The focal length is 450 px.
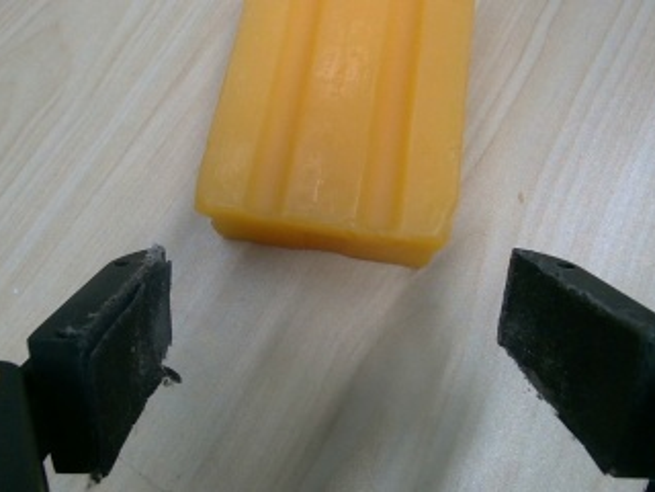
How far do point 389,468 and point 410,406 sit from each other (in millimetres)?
18

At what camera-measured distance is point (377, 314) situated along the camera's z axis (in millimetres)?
141

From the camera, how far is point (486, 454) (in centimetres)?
13.0

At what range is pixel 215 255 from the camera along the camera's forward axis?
5.77 inches

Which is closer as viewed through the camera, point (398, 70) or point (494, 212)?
point (398, 70)

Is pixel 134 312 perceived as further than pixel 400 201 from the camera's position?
No

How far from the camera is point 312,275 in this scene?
14.4 cm

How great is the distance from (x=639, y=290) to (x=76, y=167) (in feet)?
0.631

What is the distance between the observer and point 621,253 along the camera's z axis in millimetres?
145

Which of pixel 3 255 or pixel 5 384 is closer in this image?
pixel 5 384

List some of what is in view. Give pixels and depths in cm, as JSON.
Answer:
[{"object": "block", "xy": [338, 115], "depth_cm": 12.4}]

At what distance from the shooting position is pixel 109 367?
0.219 ft

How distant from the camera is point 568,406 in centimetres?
8.0

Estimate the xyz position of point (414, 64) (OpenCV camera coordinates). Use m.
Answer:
(0.025, -0.052, 0.129)

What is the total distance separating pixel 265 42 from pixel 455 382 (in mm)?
116

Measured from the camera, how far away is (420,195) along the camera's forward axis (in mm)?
119

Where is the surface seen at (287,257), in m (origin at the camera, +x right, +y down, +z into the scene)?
(-0.013, 0.004, 0.146)
